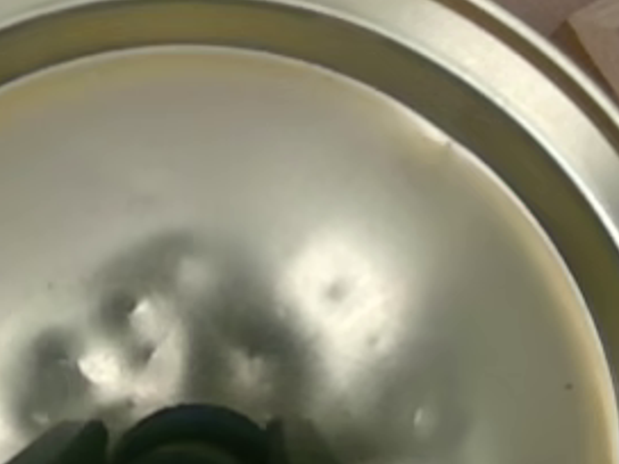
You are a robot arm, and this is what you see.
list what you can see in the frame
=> round shiny metal object, dark curved part at the bottom edge, brownish surface in the top right corner
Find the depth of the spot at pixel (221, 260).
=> 14 centimetres
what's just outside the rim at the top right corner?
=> A brownish surface is next to the rim there.
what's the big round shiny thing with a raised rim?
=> It looks like a metal pan or lid with a dented, reflective surface.
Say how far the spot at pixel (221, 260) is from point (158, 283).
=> 1 centimetre
